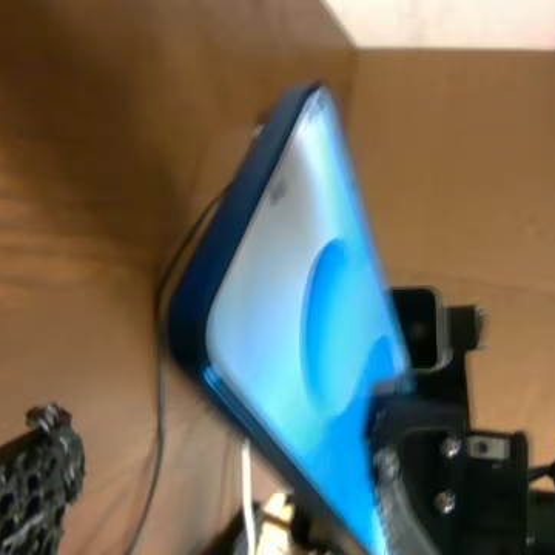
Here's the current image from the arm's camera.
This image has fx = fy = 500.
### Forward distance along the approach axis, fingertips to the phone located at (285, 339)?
11 millimeters

